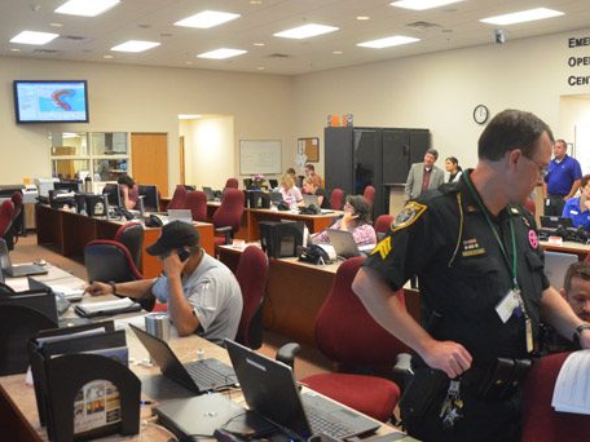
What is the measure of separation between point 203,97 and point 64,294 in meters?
12.2

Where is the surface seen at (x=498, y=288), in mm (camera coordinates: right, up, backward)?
(600, -200, -1892)

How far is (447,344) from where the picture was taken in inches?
68.9

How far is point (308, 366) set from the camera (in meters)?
4.90

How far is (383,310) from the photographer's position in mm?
1844

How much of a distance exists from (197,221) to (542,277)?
7514 millimetres

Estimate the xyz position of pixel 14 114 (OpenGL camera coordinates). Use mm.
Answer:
(-5552, 2122, -13448)

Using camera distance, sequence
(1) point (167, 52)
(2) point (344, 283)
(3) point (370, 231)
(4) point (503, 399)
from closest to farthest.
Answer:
(4) point (503, 399)
(2) point (344, 283)
(3) point (370, 231)
(1) point (167, 52)

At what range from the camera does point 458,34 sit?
10477 millimetres

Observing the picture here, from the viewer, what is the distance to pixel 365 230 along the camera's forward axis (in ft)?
19.0

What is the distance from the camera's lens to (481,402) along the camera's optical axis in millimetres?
1890

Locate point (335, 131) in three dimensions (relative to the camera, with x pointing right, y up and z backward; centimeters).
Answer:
(81, 178, -1293)

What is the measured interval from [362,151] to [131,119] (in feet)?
17.7

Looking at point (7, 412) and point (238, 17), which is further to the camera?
point (238, 17)

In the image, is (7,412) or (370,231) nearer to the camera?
(7,412)

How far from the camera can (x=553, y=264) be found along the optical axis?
4.06 meters

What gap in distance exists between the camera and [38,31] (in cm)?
1074

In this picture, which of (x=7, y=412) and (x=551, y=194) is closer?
(x=7, y=412)

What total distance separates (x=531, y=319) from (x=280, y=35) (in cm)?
955

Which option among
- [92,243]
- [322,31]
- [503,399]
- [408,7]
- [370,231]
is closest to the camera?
[503,399]

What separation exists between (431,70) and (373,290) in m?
11.4

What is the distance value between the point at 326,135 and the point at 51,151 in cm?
576

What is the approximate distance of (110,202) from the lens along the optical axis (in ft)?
32.5
